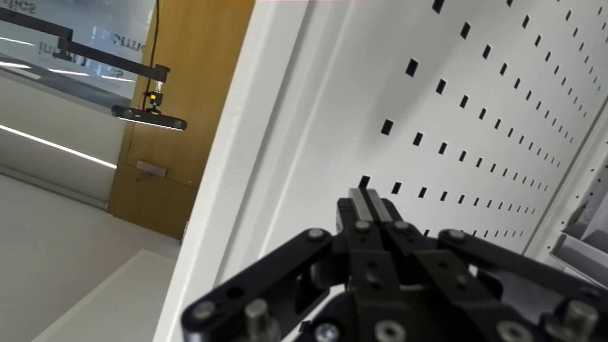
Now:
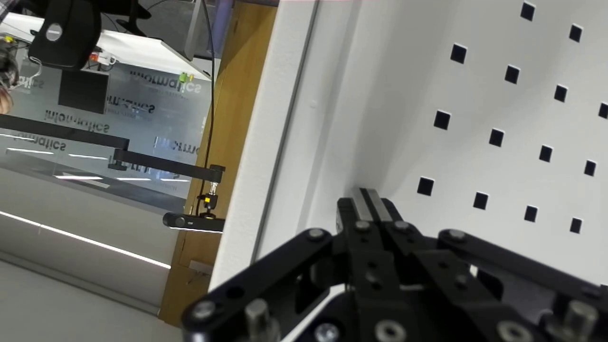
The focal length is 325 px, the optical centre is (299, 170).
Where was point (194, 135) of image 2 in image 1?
[138, 29]
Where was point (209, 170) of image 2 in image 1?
[155, 69]
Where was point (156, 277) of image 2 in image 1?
[101, 174]
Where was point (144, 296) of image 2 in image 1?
[90, 191]
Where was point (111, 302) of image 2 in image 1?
[55, 195]
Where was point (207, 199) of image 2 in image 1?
[152, 96]
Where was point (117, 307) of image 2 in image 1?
[62, 200]
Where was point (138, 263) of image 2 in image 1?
[82, 160]
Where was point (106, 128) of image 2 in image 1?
[32, 8]
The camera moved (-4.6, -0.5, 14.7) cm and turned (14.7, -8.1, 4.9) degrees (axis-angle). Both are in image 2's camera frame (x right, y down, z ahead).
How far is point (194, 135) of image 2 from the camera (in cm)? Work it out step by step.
Same point in image 1: (138, 29)
Lens distortion: small
With the camera's turn undone = (138, 29) rotated by (-14.7, 8.1, -4.9) degrees = (194, 135)
Parallax in x = 194 − 194 = 0 px, too small to triangulate
Depth by eye ≈ 329.4 cm
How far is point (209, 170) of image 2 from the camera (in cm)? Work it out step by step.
Same point in image 1: (155, 69)
Lens distortion: small
With the camera's turn undone = (155, 69) rotated by (-14.7, 8.1, -4.9) degrees = (208, 168)
Parallax in y = 168 − 170 = -2 px, too small to triangulate
Depth by eye ≈ 72.0 cm
